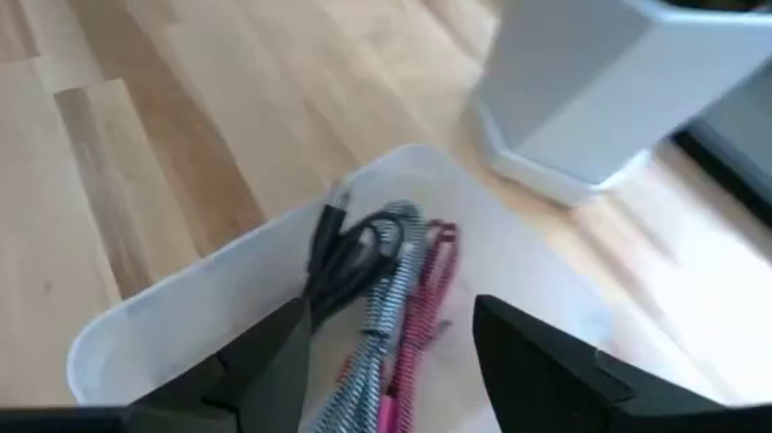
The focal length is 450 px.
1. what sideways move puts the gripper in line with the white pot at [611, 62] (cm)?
Right by 11.3 cm
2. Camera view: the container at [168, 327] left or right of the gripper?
Left
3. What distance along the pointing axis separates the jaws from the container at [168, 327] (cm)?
10.2 cm
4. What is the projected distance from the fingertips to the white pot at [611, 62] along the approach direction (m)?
0.134 m
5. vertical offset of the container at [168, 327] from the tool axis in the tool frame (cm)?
Down by 6.8 cm
